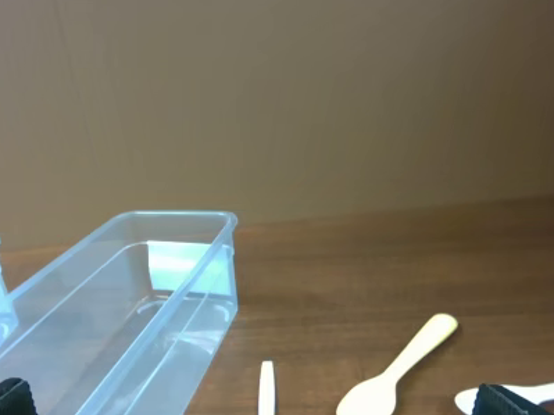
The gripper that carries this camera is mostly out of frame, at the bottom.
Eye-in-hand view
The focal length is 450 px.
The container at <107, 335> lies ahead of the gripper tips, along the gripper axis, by 27.6 cm.
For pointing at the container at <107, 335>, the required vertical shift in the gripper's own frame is down.
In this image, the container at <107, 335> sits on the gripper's left.
